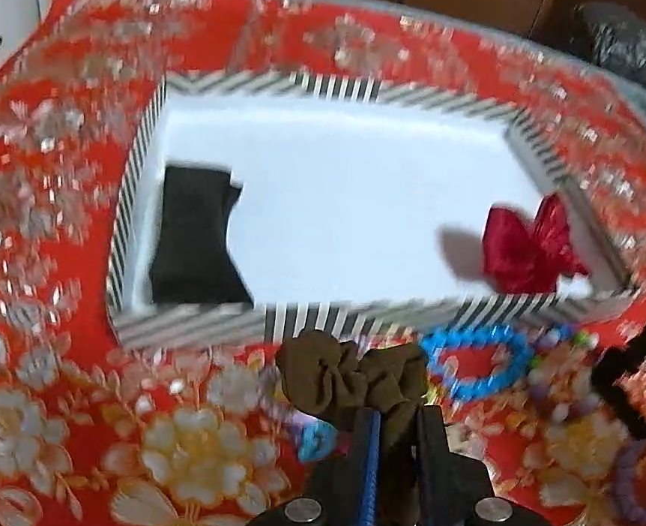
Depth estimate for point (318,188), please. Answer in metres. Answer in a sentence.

Along the camera's viewing axis, point (318,188) is 0.323 m out.

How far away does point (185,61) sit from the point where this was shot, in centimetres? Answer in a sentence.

Relative to the camera, point (185,61) sits at a depth of 43.2 cm.

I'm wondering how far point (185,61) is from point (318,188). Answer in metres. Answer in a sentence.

The distance from point (318,188) to point (185,61) is 0.238 m.

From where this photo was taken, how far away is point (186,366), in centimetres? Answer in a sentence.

Point (186,366) appears at a camera distance of 22.7 cm.

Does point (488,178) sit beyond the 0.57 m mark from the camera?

no

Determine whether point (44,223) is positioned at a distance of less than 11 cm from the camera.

no

